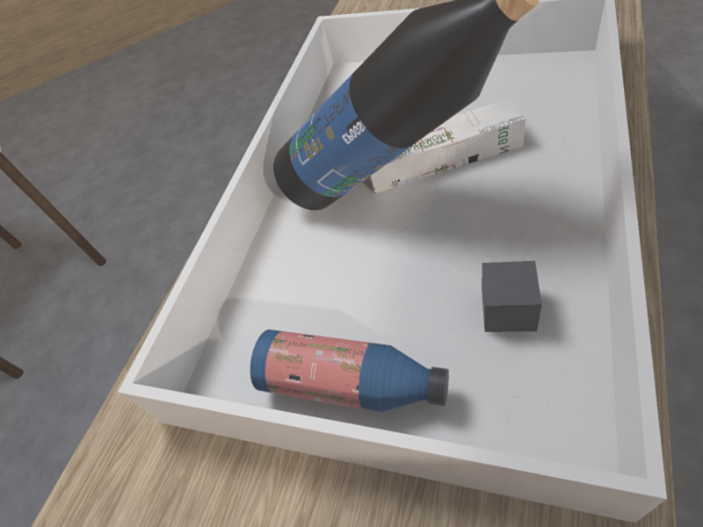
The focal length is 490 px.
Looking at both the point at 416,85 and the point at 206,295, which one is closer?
the point at 416,85

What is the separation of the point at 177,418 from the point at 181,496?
6.5 cm

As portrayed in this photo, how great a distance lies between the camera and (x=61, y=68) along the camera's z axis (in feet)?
7.745

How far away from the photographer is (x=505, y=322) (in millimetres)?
438

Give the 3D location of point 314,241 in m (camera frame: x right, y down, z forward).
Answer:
(-0.043, -0.026, 0.566)

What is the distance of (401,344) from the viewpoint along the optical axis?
464 millimetres

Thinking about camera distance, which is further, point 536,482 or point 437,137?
point 437,137

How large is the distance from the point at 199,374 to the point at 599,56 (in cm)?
61.3

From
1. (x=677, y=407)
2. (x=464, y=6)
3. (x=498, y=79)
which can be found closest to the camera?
(x=464, y=6)

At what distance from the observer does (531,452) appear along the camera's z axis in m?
0.385

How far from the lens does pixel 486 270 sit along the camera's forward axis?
0.440 metres

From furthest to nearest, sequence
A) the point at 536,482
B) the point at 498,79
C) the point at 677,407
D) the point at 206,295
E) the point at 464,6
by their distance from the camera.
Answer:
the point at 677,407 > the point at 498,79 > the point at 206,295 > the point at 464,6 > the point at 536,482

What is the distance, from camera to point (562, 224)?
0.509 meters

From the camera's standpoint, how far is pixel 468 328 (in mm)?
460

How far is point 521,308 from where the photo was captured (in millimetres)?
417

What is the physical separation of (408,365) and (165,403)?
7.88 inches

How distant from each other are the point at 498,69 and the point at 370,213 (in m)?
0.305

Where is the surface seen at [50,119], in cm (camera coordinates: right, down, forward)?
(-130.5, -62.3, 213.3)

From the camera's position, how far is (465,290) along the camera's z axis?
0.486m

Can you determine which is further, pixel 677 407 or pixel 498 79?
pixel 677 407

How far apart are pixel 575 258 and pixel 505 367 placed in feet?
0.451

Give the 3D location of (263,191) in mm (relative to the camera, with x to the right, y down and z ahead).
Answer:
(-108, -88, 601)

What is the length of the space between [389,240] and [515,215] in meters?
0.137
